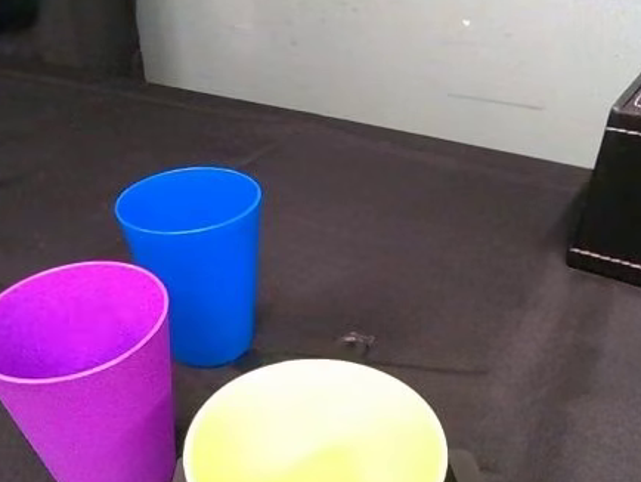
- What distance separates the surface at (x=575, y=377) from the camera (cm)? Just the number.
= 27.4
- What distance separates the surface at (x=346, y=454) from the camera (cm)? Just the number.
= 17.2
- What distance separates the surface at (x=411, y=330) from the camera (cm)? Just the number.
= 30.4
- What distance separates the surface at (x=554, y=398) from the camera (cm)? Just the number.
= 26.3
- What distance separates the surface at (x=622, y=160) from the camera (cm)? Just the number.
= 31.2
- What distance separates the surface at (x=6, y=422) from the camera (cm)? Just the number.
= 24.9
